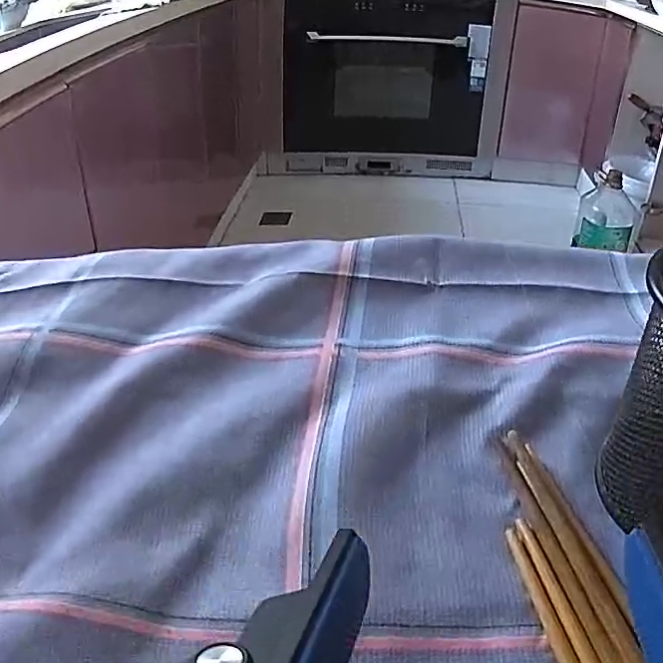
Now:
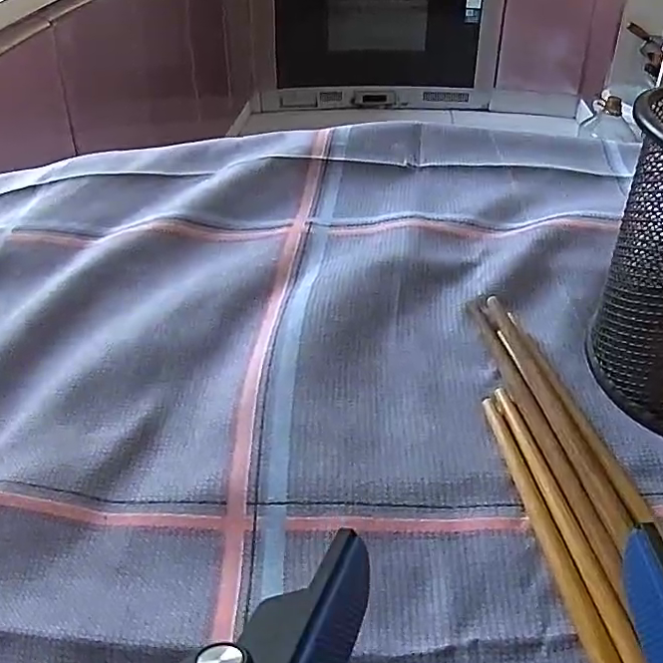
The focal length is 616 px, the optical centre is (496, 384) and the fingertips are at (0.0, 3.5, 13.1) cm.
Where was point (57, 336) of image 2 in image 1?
[104, 448]
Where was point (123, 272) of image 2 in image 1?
[164, 387]
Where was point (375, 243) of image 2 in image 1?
[402, 369]
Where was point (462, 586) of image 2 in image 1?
out of view
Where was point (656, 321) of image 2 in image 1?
[660, 461]
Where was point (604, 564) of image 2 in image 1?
out of view
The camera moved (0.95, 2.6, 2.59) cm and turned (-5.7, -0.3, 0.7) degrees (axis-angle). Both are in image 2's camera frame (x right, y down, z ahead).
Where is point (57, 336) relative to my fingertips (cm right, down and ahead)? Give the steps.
In image 1: (104, 448)
Lens distortion: too large to triangulate
Estimated depth ≈ 19.6 cm
Right of the camera ≈ -17.2 cm
Down from the camera ≈ -1.9 cm
From the fingertips = (right, down, depth) − fingertips = (-17.2, -1.9, 19.6) − (0.0, 3.5, 13.1) = (-17.2, -5.4, 6.5) cm
Between the fingers? no
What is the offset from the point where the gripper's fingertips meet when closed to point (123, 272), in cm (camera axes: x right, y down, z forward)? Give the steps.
In image 1: (164, 387)
Lens distortion: too large to triangulate
Estimated depth ≈ 22.4 cm
Right of the camera ≈ -15.9 cm
Down from the camera ≈ -4.8 cm
From the fingertips = (right, down, depth) − fingertips = (-15.9, -4.8, 22.4) − (0.0, 3.5, 13.1) = (-15.9, -8.3, 9.3) cm
Between the fingers? no
